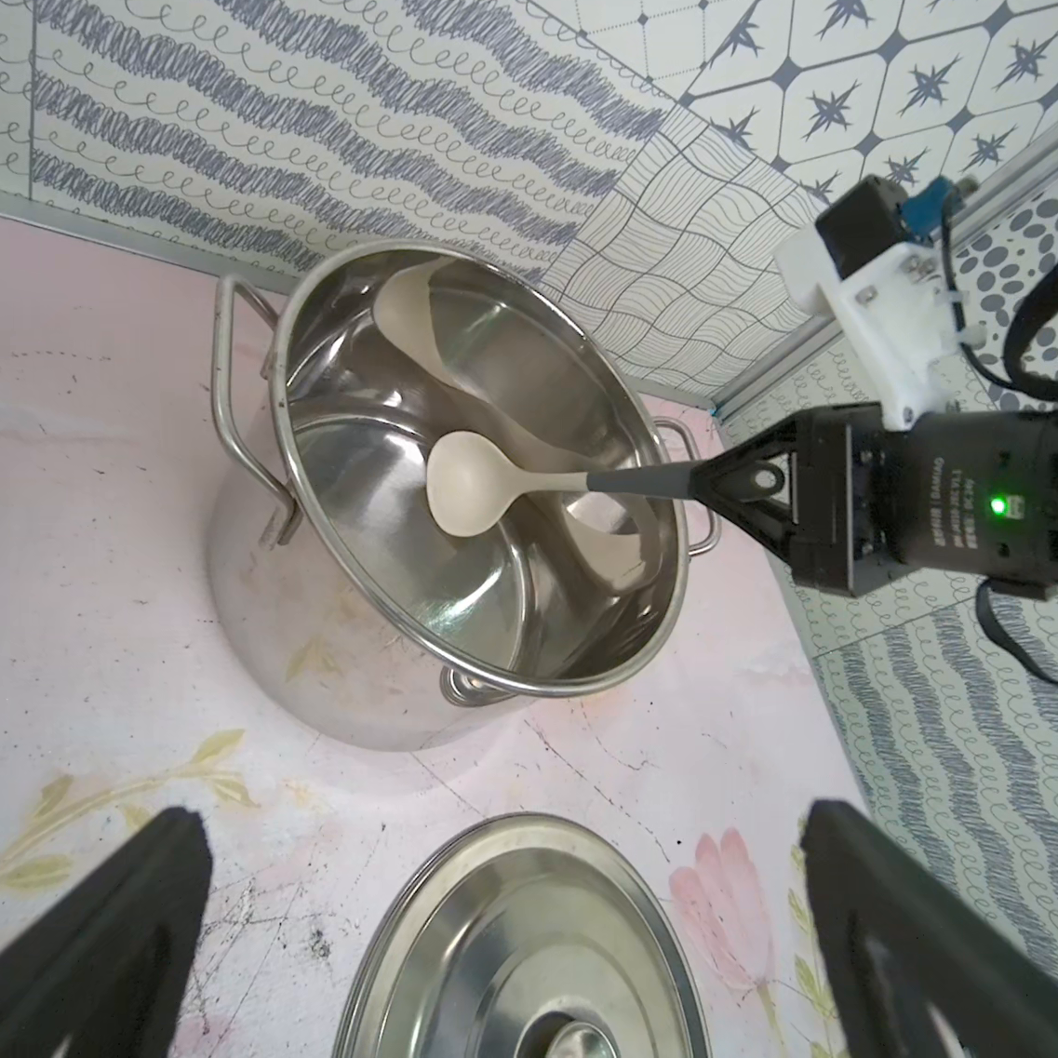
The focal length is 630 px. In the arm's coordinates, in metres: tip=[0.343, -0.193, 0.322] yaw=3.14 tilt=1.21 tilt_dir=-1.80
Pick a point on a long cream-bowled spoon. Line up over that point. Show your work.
Long cream-bowled spoon: pixel (467, 482)
Going straight down, the gripper lands at: (174, 963)
Error right in the image ≈ 0.123 m
Error up in the image ≈ 0.295 m
Image right, in the arm's axes = (cos(yaw), sin(yaw)) = (cos(3.14), sin(3.14)) = (-1.000, 0.002)
Image up, in the arm's axes = (-sin(yaw), cos(yaw)) = (-0.002, -1.000)
Move = error right * image right + error up * image up = 0.123 * (-1.000, 0.002) + 0.295 * (-0.002, -1.000) = (-0.124, -0.295) m
Target = tip + move = (0.343, -0.193) + (-0.124, -0.295) = (0.219, -0.488) m
Length of the move = sqrt((-0.124)^2 + (-0.295)^2) = 0.320 m
Lined up to begin with (within 0.02 m)? 0.320 >= 0.02, so no
